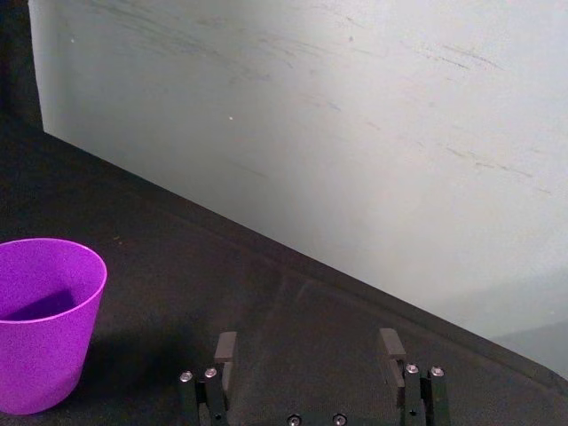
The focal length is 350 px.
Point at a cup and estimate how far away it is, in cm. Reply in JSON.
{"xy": [43, 320], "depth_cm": 15.2}
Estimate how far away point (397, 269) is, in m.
0.715
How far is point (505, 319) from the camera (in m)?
0.682
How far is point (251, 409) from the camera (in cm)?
24.5
